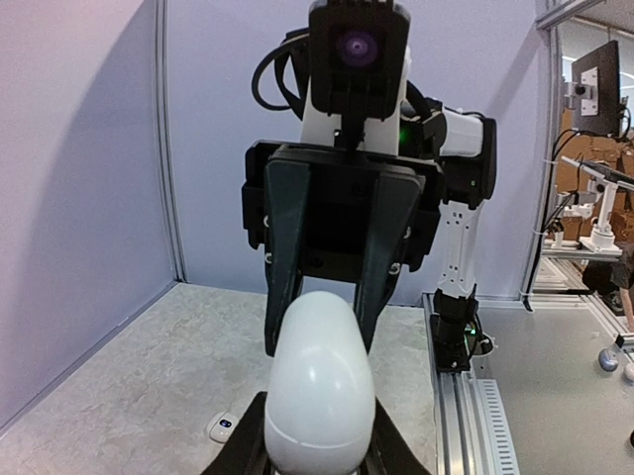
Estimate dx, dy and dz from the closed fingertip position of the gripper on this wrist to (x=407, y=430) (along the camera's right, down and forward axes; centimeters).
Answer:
(14.7, 26.0, 36.4)

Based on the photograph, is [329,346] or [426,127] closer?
[329,346]

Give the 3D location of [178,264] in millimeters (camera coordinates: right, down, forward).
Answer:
(-426, 99, 1003)

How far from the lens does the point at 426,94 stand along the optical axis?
0.710 meters

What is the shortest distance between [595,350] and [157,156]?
1245mm

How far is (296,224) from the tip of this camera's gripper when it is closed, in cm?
6.9

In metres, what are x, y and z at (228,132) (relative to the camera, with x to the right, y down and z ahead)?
(-0.226, -0.267, 0.843)

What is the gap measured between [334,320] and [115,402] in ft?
2.023

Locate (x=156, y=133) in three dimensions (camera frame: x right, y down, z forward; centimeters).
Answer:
(-45.2, -28.7, 86.5)

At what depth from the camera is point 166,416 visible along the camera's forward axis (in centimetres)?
47.9

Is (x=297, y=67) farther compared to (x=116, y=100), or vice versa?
(x=116, y=100)

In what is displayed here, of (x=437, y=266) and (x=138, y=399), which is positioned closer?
(x=138, y=399)

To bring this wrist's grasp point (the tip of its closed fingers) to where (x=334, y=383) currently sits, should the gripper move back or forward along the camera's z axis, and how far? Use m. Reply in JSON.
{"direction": "back", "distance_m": 0.028}

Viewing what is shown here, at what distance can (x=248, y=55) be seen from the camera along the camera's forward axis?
76.5 cm

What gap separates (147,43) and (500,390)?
1170 millimetres

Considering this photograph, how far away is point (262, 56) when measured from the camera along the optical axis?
76.0cm

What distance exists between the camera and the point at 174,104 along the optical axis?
85.1 centimetres

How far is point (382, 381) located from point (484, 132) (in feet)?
1.499

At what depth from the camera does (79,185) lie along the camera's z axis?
61.0cm

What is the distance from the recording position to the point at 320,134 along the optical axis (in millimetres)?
165

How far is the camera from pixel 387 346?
670 mm

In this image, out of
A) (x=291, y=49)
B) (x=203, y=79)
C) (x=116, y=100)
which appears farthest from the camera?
(x=203, y=79)

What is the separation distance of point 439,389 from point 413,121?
0.497 meters

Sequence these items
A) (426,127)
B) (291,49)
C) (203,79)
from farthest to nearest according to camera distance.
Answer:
(203,79) → (426,127) → (291,49)

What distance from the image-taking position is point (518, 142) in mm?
689

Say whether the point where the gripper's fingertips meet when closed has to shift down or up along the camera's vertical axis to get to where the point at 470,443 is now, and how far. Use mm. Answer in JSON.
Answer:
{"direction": "down", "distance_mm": 273}

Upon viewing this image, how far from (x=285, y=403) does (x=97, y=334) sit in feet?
2.675
